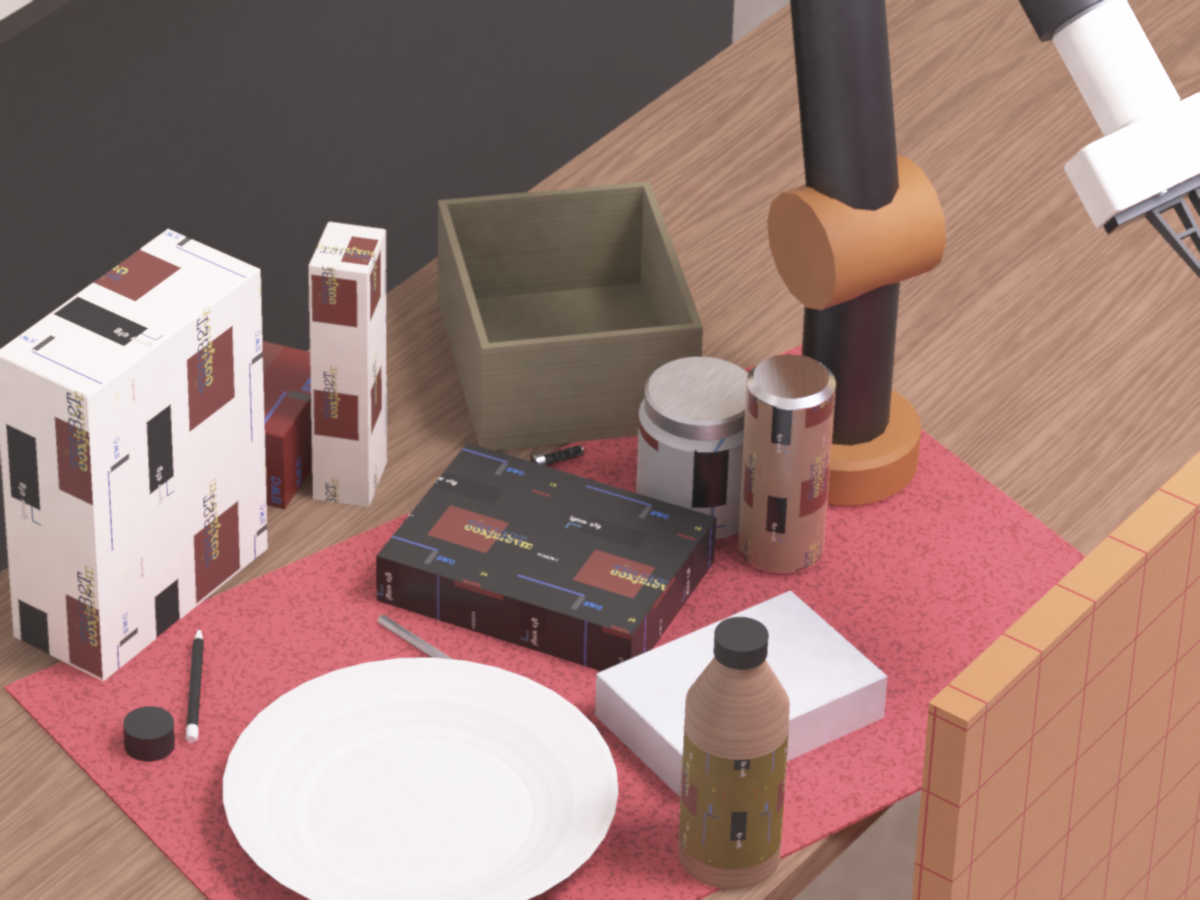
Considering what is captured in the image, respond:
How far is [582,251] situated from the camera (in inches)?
118.19

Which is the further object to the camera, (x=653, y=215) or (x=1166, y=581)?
(x=653, y=215)

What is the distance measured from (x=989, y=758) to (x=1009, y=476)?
0.891 meters

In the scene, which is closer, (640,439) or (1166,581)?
(1166,581)

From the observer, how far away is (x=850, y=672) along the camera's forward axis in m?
2.667

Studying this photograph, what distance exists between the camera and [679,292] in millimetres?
2895

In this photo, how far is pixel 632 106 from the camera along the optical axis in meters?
3.659

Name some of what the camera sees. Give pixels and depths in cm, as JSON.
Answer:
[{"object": "jar", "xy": [694, 438], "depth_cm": 276.1}, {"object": "box", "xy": [133, 452], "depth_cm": 263.0}]

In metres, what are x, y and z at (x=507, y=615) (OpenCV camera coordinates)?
(-0.055, 0.098, 2.720)

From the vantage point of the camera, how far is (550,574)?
272.8 cm

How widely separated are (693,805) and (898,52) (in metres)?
0.888

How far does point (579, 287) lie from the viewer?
301.9 cm

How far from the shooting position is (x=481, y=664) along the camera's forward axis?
8.787 feet

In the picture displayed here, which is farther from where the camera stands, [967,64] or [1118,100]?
[967,64]

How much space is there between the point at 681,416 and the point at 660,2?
0.936 meters

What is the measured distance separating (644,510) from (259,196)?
60.2 centimetres

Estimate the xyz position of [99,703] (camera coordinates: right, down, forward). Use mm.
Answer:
(-293, 149, 2680)

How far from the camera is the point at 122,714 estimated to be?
2.673 m
